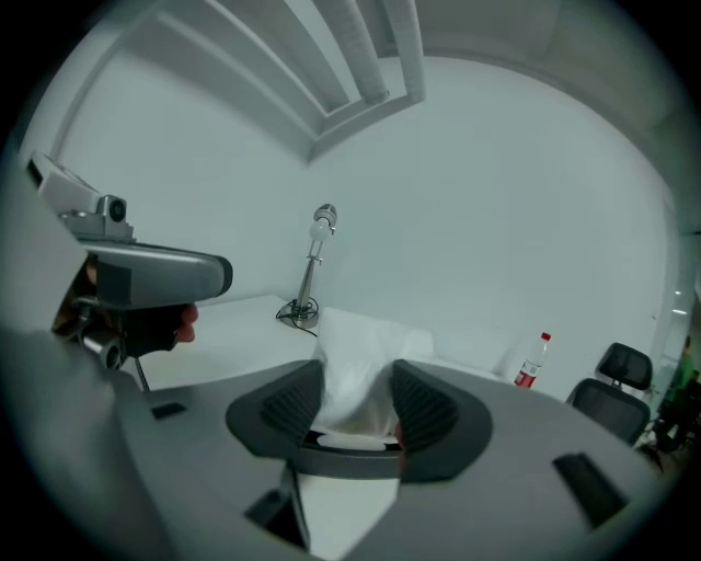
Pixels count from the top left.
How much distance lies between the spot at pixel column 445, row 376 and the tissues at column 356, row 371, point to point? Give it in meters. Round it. 0.06 meters.
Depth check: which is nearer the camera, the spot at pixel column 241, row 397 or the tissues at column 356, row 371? The spot at pixel column 241, row 397.
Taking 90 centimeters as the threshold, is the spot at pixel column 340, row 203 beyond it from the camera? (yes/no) No.
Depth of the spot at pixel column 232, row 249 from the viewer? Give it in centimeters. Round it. 56 centimeters.
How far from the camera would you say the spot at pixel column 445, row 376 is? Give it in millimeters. 77 millimeters.
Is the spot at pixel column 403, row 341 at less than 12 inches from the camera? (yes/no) Yes.
